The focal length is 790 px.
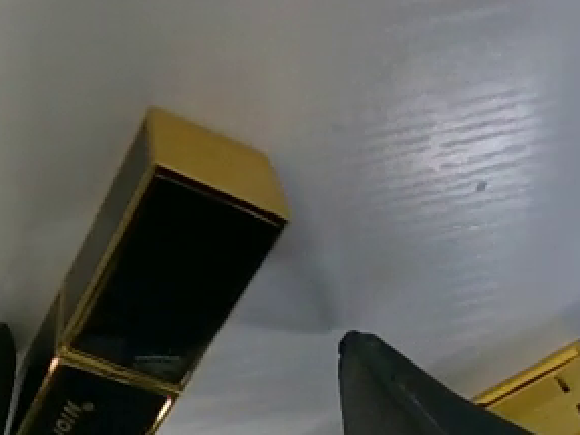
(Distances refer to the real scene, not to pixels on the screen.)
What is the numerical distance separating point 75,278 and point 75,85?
31mm

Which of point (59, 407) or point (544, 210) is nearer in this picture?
point (59, 407)

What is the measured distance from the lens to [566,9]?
0.436 feet

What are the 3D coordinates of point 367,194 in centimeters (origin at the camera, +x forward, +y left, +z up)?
(14.3, -1.3, 0.4)

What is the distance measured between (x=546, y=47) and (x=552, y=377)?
70mm

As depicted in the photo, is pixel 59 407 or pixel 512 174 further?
pixel 512 174

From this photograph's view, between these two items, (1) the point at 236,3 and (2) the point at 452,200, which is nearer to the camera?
(1) the point at 236,3

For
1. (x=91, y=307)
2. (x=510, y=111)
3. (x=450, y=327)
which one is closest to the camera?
(x=91, y=307)

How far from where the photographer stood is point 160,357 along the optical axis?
0.122 meters

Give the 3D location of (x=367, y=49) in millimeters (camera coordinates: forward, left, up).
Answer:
(130, -12, 27)

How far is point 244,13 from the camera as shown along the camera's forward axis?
12.3 cm

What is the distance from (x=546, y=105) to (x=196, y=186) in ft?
0.216

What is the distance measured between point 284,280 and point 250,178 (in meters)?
0.033

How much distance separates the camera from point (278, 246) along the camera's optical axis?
145mm

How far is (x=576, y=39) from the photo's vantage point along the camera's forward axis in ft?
0.446

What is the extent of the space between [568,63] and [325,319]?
0.062m

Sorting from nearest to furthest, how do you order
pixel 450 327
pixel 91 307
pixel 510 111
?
pixel 91 307 → pixel 510 111 → pixel 450 327

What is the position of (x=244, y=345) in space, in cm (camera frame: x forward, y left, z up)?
(15.4, 0.9, -2.5)

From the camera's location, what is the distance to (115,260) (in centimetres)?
11.3

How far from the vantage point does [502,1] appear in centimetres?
13.0

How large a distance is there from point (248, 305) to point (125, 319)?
0.036m

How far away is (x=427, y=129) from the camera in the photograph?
0.139 metres

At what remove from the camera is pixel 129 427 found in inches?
5.05
